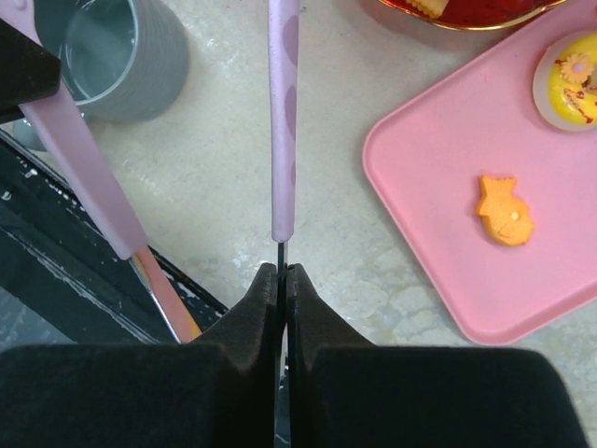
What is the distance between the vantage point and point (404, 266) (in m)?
0.351

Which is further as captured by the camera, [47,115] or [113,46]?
[113,46]

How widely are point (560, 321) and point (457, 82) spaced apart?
225 mm

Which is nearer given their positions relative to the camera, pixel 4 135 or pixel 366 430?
pixel 366 430

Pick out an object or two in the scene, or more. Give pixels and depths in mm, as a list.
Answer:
- pink tray (536, 271): 345 mm
- yellow doughnut (587, 79): 291 mm
- orange fish biscuit (506, 210): 322 mm

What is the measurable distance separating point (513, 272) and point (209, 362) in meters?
0.367

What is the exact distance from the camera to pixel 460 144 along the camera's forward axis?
32.7 centimetres

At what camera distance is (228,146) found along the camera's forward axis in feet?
1.096

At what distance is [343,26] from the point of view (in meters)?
0.313

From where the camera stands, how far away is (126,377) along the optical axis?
0.032 m

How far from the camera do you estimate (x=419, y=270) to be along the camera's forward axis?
1.153 feet

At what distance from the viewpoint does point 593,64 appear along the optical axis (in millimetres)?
286

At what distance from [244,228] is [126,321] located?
0.460 ft

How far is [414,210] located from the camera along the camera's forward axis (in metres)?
0.339

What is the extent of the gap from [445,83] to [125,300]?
0.326 metres

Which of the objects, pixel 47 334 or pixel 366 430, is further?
pixel 47 334

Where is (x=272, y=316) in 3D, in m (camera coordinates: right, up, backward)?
(-0.006, -0.022, -0.095)

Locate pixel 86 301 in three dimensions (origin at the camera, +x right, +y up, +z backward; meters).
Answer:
(-0.192, -0.070, -0.358)
